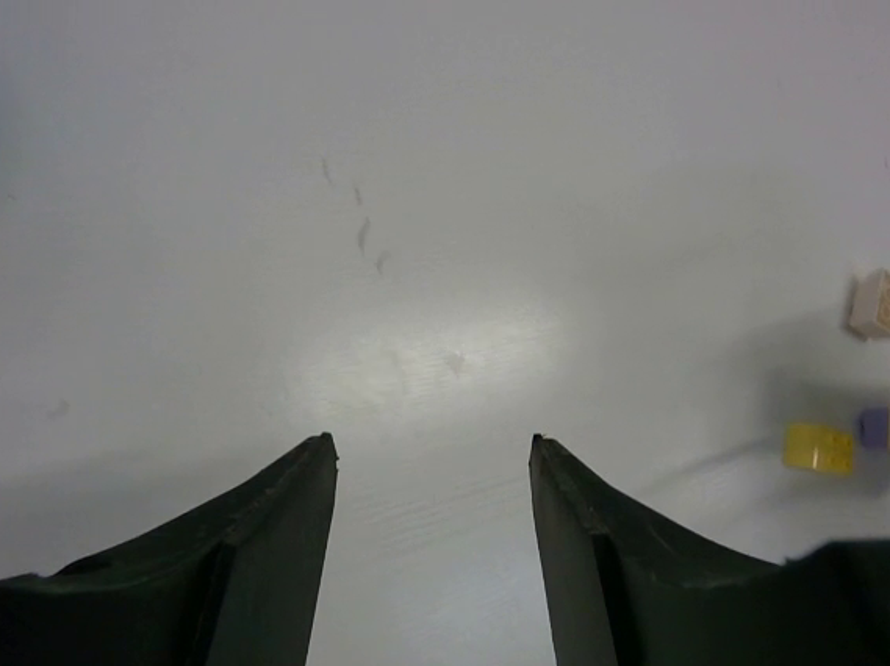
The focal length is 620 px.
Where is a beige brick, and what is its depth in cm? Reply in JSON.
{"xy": [876, 302], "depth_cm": 47.3}
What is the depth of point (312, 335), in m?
0.318
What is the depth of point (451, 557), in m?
0.342
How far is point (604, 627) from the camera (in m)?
0.080
